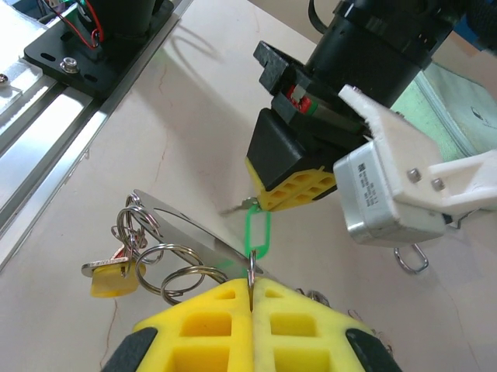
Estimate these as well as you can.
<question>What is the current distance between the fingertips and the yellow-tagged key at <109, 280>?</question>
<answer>7.9 centimeters.</answer>
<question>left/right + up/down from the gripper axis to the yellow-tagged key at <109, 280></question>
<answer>Left: 6.5 centimeters, down: 2.9 centimeters.</answer>
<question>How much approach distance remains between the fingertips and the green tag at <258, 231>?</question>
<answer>15.2 centimeters.</answer>
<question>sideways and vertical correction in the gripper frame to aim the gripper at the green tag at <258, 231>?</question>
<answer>Right: 0.7 centimeters, down: 8.3 centimeters.</answer>
